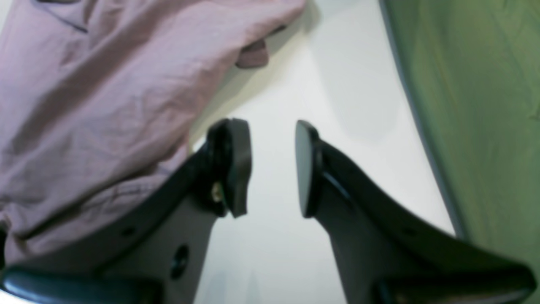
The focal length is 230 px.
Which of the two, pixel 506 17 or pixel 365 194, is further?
pixel 506 17

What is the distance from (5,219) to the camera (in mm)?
232

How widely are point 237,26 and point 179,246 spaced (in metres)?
0.256

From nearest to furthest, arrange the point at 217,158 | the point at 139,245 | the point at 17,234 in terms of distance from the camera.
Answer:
1. the point at 139,245
2. the point at 217,158
3. the point at 17,234

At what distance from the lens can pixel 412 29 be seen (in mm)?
289

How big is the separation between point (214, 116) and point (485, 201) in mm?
295

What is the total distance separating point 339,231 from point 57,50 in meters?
0.403

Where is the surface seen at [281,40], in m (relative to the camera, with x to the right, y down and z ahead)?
(0.013, -0.142, 0.293)

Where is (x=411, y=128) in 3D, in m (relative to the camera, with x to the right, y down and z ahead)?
(0.155, -0.026, 0.254)

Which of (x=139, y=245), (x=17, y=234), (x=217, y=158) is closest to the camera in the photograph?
(x=139, y=245)

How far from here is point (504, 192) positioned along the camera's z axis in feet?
0.755

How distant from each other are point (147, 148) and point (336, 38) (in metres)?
0.260

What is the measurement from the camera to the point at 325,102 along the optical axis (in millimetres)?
267

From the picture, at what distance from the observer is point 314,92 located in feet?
0.888

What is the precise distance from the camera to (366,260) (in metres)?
0.065

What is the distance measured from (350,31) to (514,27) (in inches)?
8.27

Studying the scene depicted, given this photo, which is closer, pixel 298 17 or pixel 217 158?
pixel 217 158

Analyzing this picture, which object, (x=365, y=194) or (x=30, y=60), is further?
(x=30, y=60)

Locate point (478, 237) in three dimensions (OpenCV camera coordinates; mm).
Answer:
(199, 81, 218)

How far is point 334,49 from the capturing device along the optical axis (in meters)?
0.287

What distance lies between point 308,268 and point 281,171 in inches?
3.79

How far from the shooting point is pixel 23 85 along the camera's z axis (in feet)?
0.926

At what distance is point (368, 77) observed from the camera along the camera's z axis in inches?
10.81
